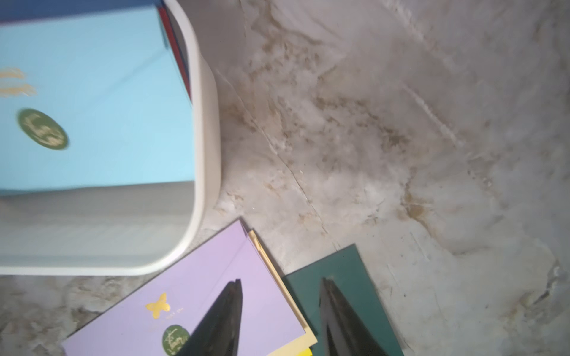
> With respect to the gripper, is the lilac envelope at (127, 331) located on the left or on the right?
left
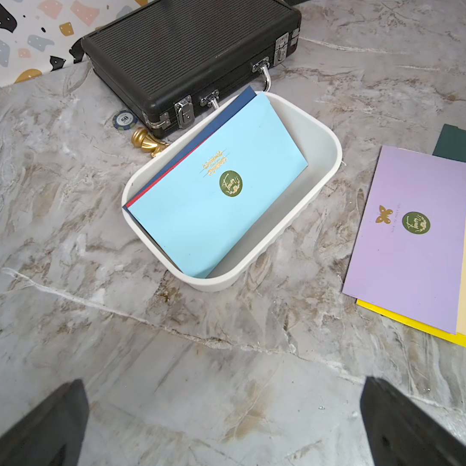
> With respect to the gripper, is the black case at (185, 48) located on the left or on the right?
left
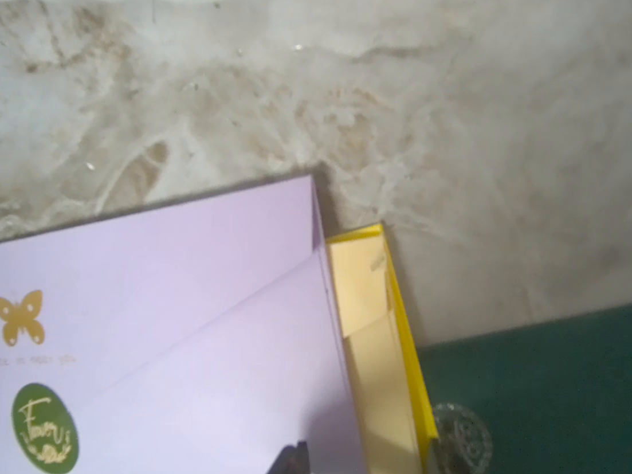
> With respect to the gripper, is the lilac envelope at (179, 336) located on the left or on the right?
left
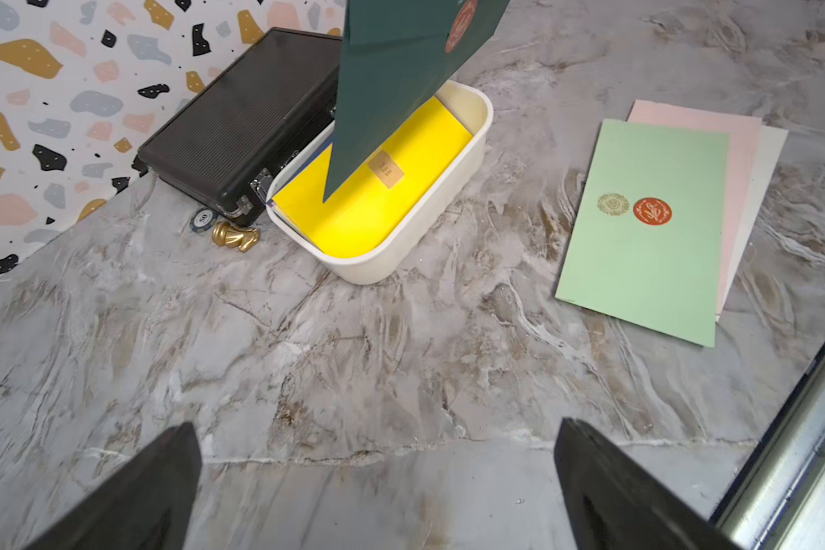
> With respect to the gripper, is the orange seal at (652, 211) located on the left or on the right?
right
